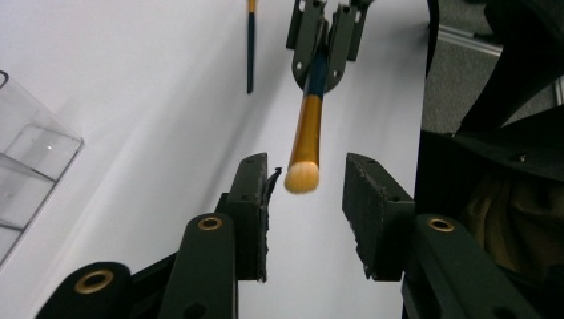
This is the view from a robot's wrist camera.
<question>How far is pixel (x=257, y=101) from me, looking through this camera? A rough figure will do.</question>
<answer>Roughly 28 cm.</answer>
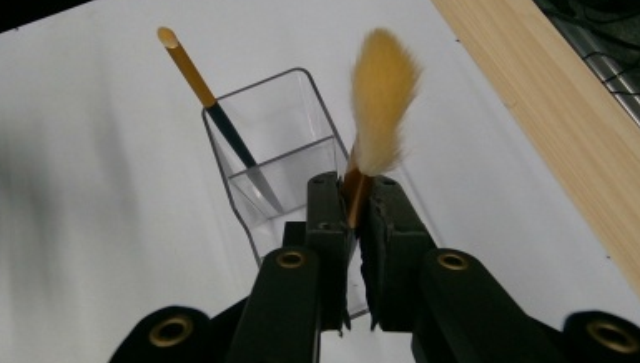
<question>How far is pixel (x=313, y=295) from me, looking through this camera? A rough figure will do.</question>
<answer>Roughly 6 cm.</answer>
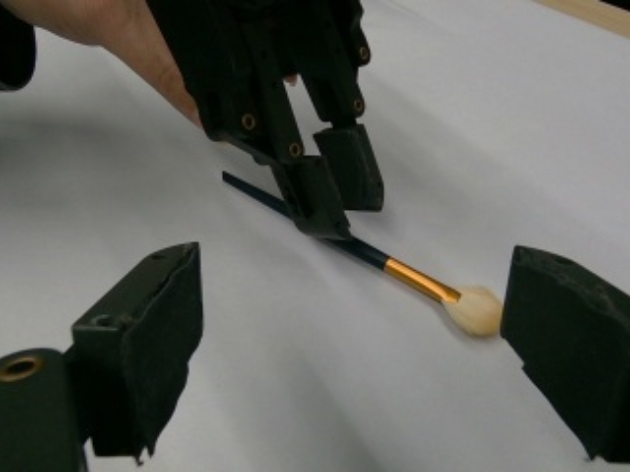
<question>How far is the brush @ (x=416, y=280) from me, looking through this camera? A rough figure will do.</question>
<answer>Roughly 19 cm.</answer>
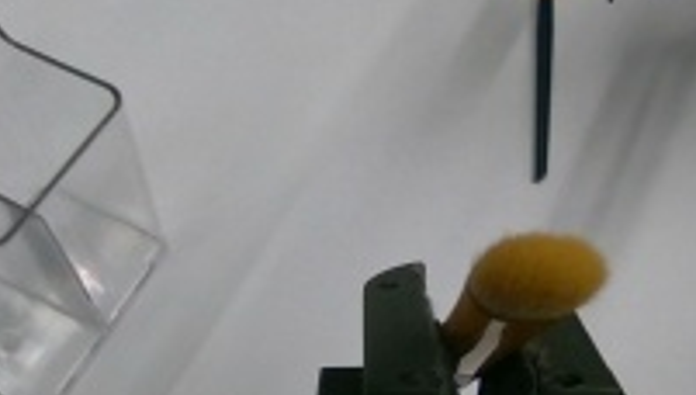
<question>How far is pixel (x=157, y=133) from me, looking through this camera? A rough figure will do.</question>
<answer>Roughly 32 cm.</answer>
